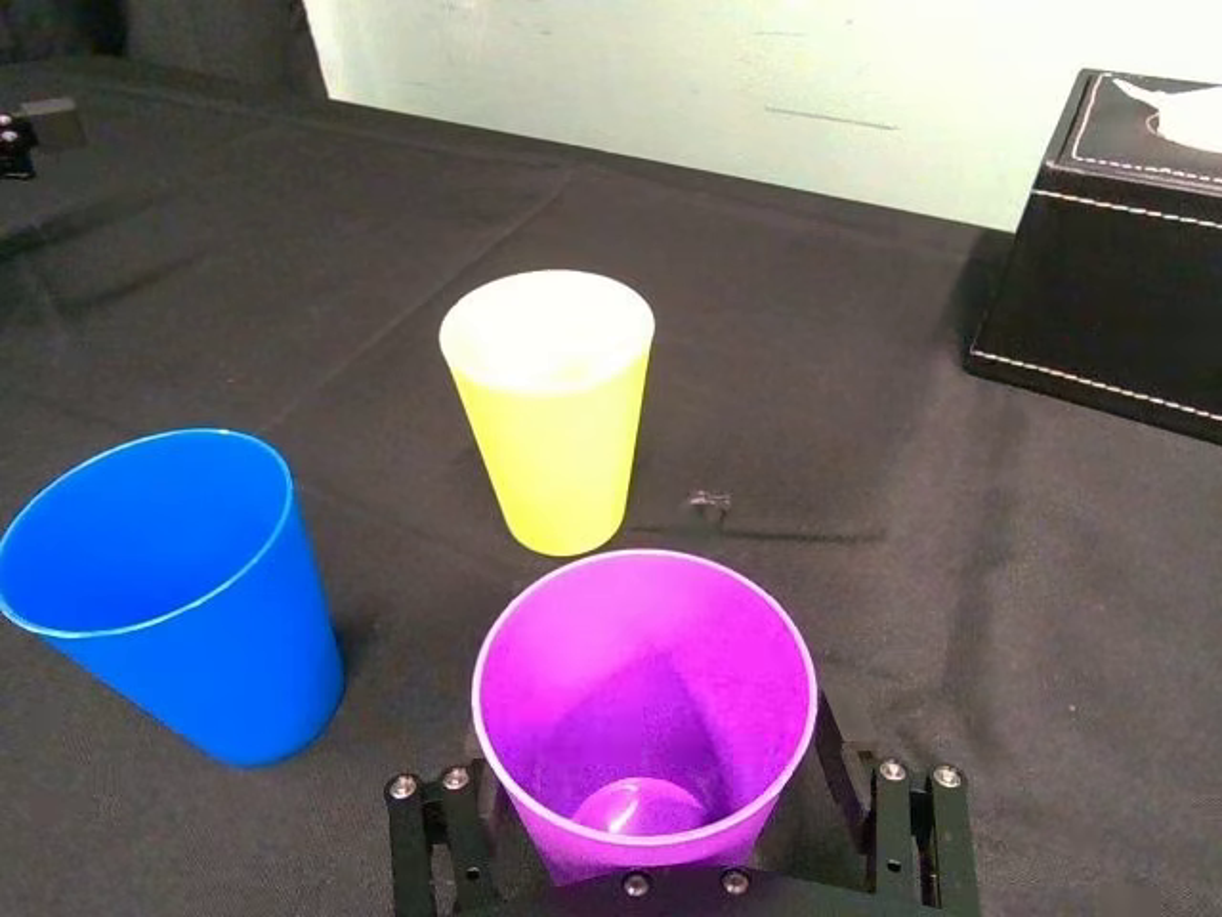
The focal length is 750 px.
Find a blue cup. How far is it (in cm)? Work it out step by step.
Position in the image: (159, 564)
Opposite edges: (60, 479), (340, 668)
Span in the image = √((340 - 60)² + (668 - 479)²) = 338 px
Physical span ≈ 8.6 cm
Depth = focal length · physical span / span in the image = 750 · 8.6 / 338 = 19.1 cm
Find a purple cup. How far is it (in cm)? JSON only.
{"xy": [646, 696], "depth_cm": 17.9}
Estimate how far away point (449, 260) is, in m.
0.419
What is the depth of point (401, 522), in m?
0.280
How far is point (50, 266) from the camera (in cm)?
42.2
